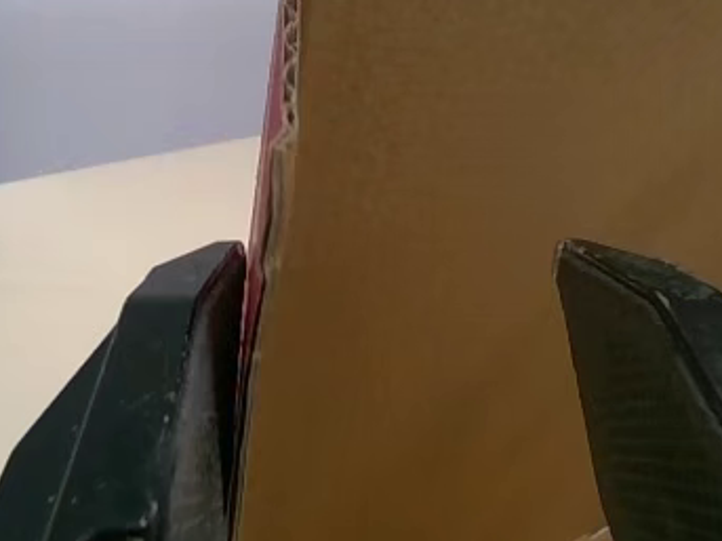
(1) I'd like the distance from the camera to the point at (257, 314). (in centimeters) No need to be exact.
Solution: Estimated at 9 centimeters.
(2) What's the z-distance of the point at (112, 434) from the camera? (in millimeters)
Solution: 65 millimeters.
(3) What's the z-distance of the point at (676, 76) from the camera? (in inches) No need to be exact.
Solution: It's roughly 6 inches from the lens.
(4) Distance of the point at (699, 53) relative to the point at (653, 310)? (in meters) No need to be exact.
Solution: Around 0.11 meters, point to point.
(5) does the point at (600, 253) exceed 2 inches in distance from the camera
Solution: yes
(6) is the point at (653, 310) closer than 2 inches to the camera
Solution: no
